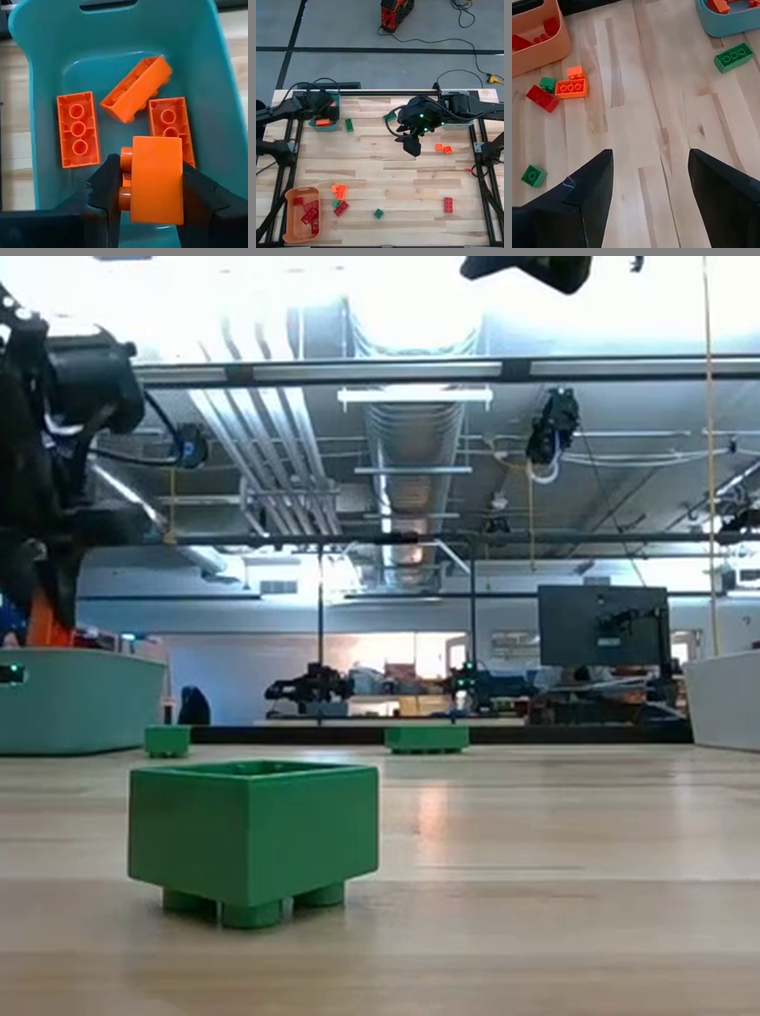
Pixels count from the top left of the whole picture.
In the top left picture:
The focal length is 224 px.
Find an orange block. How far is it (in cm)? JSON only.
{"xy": [154, 180], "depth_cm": 8.3}
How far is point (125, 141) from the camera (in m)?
0.21
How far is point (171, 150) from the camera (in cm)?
8.6
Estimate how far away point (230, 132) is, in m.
0.15
